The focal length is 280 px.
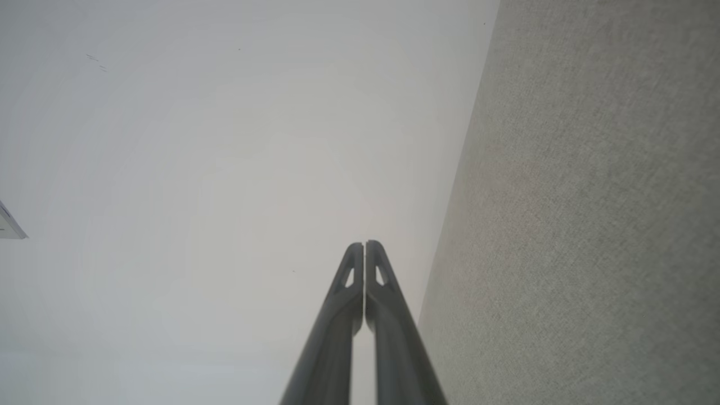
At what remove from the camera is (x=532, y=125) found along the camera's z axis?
230mm

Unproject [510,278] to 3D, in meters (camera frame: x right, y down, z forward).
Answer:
(0.140, 0.072, 0.255)

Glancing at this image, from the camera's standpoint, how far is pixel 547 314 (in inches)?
8.06

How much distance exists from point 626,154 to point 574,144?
1.52 inches

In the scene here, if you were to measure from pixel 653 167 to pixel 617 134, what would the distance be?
2.8cm

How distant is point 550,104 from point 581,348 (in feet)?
0.56

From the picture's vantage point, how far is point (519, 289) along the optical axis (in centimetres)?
24.0

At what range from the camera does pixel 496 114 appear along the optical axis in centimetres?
29.9

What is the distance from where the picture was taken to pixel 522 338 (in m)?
0.23

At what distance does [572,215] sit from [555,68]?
110mm

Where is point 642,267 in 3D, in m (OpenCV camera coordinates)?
(0.145, 0.034, 0.136)

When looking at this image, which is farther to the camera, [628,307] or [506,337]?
[506,337]

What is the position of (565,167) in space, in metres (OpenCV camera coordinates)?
(0.143, -0.023, 0.190)

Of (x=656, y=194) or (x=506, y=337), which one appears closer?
(x=656, y=194)

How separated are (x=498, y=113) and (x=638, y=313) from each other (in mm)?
217

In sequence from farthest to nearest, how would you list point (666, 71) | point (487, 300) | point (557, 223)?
point (487, 300), point (557, 223), point (666, 71)

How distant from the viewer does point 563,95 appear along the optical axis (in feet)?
0.63

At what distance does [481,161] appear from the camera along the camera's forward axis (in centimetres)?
33.3

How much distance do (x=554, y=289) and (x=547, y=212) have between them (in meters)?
0.06

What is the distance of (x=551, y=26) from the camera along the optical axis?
8.15 inches

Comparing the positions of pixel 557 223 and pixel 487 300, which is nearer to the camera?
pixel 557 223

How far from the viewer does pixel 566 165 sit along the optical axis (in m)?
0.19

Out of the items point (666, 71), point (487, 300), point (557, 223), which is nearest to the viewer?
point (666, 71)
